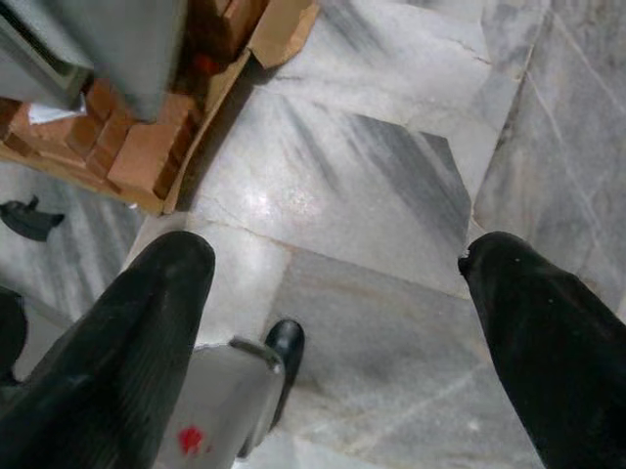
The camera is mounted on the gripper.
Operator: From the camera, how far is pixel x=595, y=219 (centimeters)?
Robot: ~76.0 centimetres
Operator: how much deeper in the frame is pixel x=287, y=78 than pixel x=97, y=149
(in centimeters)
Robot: ~17.4 centimetres
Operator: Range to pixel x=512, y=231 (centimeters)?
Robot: ~75.3 centimetres
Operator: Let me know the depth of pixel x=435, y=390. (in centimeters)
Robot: ~66.5 centimetres
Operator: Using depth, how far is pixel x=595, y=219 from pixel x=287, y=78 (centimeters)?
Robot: ~67.3 centimetres
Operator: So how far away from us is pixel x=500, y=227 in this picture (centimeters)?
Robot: ~75.5 centimetres
